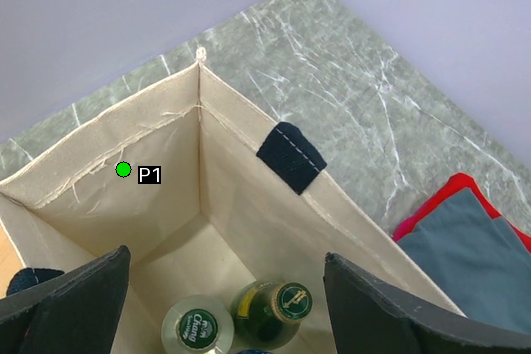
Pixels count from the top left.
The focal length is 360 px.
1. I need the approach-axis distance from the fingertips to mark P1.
8.8 cm
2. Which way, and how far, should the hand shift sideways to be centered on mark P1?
Left by 7.1 cm
